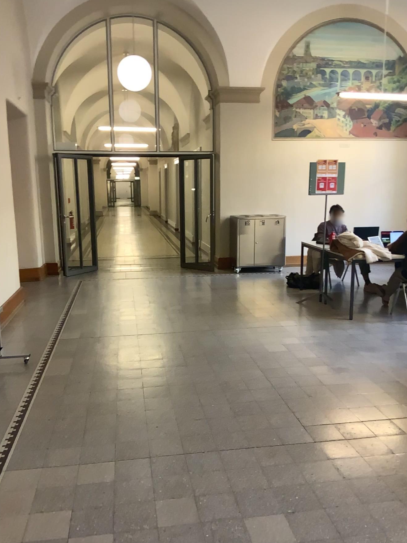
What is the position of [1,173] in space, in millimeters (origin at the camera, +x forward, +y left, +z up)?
(4113, 1705, 829)

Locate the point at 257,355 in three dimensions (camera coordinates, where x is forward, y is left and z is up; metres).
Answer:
(4.45, -0.49, -0.76)

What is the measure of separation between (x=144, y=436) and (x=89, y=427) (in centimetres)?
39

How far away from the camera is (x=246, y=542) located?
2150 millimetres

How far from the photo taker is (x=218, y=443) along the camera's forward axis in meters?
2.96

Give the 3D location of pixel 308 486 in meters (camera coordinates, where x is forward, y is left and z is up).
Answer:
(2.52, -0.54, -1.11)

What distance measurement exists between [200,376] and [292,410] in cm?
90

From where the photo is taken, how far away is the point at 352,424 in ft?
10.4

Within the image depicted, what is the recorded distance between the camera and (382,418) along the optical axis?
325 cm

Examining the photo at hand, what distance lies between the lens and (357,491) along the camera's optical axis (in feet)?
8.14

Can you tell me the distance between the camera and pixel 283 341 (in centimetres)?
481

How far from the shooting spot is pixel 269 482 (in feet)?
8.41

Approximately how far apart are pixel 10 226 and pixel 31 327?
115 cm

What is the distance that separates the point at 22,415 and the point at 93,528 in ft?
4.25

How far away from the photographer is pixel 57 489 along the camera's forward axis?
2.50m

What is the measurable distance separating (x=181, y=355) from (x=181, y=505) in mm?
2123

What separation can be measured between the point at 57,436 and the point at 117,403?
548mm

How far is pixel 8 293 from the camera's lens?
4.52 metres
